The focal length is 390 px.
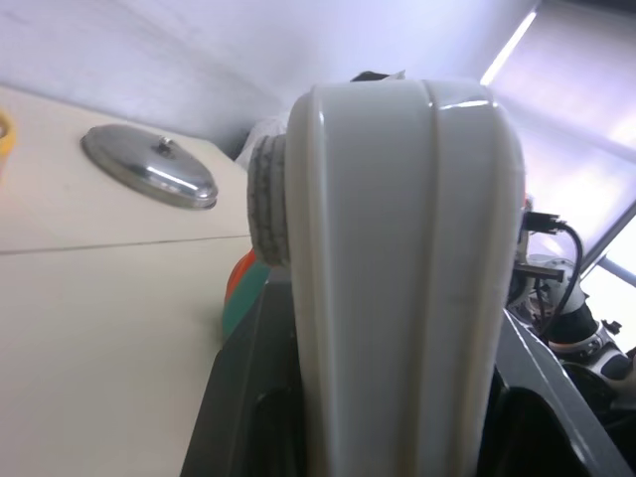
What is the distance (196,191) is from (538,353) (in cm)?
54.9

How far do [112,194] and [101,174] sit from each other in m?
0.04

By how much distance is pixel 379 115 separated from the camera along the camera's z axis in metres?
0.06

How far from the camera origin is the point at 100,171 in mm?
474

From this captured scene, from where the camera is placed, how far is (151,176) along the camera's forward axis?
0.52m

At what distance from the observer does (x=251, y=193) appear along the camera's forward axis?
0.209 feet

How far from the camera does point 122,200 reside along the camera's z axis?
0.45 m

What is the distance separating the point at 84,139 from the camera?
1.661 feet

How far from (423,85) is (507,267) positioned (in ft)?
0.11

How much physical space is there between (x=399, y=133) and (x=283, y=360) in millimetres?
40

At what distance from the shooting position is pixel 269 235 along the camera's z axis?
64mm

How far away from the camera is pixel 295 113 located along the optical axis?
0.197 ft

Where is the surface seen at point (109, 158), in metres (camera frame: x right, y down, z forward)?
(-0.265, -0.104, 0.496)

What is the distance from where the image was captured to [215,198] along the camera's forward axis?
23.25 inches

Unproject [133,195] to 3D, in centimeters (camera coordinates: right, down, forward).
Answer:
(-22.4, -5.5, 47.4)

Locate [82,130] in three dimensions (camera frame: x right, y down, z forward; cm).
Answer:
(-31.9, -14.9, 52.5)
